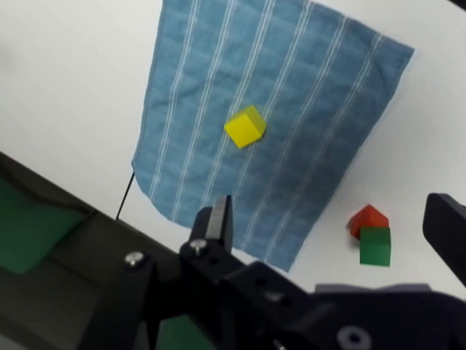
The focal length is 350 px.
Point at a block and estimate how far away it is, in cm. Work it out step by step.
Position in the image: (245, 127)
Edge pixels: (231, 138), (261, 116)
Apparent span = √((261 - 231)² + (138 - 116)²) = 37 px
Real span ≈ 6.5 cm
Distance = focal length × real span / apparent span = 350 × 6.5 / 37 = 61.5 cm
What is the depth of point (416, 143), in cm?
58.7
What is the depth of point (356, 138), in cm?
60.6
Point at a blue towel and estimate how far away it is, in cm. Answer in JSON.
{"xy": [256, 48], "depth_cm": 57.4}
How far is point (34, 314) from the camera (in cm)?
154.2
